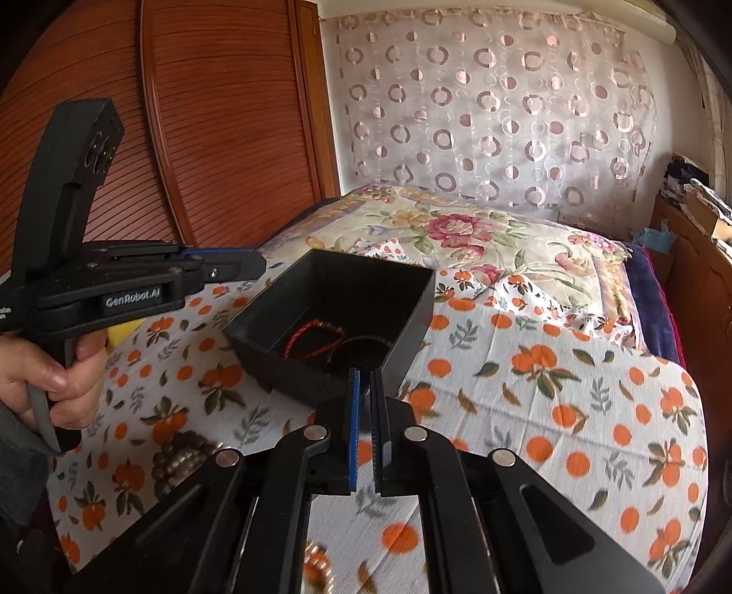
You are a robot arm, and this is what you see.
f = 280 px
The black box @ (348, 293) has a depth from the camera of 27.4 centimetres.
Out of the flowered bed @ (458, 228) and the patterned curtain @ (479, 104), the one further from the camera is the patterned curtain.
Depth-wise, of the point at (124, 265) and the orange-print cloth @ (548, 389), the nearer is the point at (124, 265).
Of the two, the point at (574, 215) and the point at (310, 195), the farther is the point at (574, 215).
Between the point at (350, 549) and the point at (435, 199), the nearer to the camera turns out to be the point at (350, 549).
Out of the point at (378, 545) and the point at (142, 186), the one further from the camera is the point at (142, 186).
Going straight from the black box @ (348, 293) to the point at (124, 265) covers 20.5 centimetres.
